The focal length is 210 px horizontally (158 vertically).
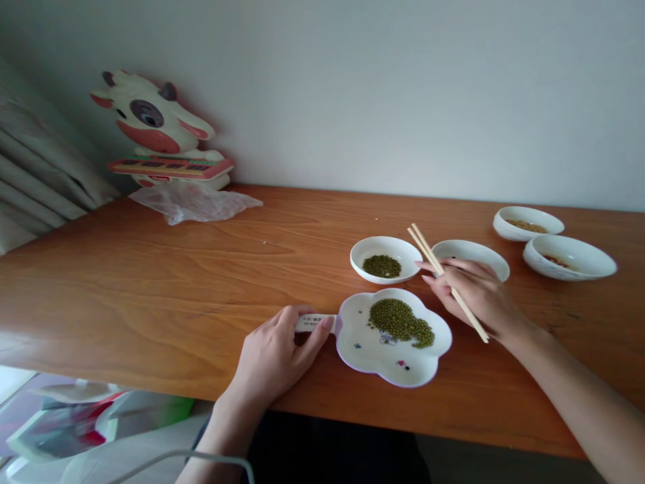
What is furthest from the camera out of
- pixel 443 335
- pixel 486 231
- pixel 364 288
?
pixel 486 231

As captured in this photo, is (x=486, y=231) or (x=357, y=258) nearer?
(x=357, y=258)

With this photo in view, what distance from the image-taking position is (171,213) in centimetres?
45.6

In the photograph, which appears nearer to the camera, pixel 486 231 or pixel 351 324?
pixel 351 324

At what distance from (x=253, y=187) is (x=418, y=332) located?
62.5 cm

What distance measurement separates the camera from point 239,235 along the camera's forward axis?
0.474 m

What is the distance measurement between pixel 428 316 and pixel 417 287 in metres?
0.079

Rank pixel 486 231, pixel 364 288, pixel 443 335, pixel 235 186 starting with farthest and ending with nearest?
1. pixel 235 186
2. pixel 486 231
3. pixel 364 288
4. pixel 443 335

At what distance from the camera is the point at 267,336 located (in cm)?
24.2

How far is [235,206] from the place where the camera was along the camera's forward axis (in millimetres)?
526

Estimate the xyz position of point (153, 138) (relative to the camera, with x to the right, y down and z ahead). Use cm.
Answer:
(-38.6, -31.6, 52.1)

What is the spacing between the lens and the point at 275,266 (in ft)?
1.292

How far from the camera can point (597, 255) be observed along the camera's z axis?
0.316 metres

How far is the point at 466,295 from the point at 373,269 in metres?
0.158

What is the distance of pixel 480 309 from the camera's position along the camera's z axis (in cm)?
22.5

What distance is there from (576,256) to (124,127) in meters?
0.996

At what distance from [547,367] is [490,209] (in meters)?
0.465

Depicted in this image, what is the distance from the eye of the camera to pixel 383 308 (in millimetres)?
310

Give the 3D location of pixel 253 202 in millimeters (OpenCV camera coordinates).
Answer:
(-170, -132, 541)

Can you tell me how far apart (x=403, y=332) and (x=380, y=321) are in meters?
0.035

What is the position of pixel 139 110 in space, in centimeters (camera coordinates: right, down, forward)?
(-37.0, -35.6, 46.3)

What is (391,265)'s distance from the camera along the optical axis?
37.1cm
